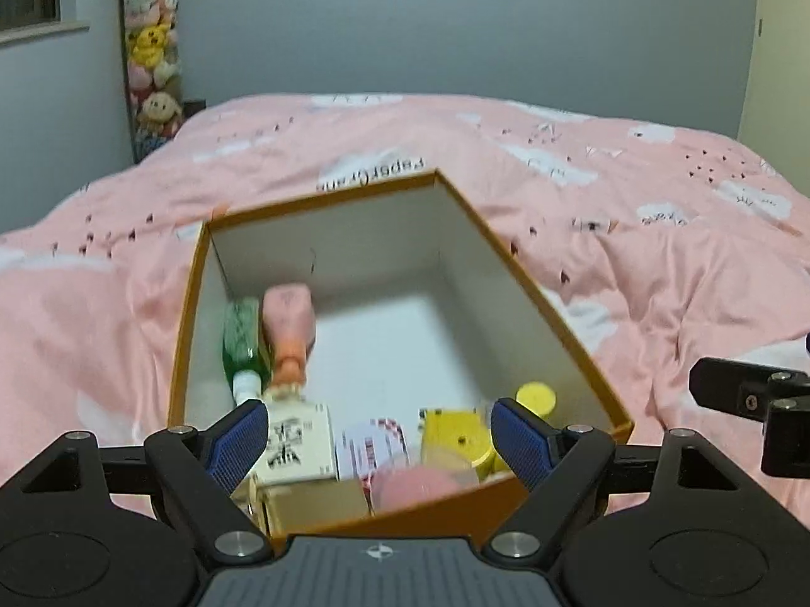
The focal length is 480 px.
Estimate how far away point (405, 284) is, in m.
0.467
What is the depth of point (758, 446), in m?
0.237
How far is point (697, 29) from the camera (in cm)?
180.8
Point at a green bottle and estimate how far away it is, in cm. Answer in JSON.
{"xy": [245, 353], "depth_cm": 35.6}
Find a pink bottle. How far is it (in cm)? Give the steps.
Location: (287, 308)
Opposite edges: (267, 334), (314, 334)
Apparent span = 314 - 267 = 47 px
Real span ≈ 4.0 cm
Distance from the camera = focal length * real span / apparent span = 480 * 4.0 / 47 = 40.9 cm
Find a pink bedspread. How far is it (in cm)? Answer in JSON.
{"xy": [53, 330], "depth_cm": 28.0}
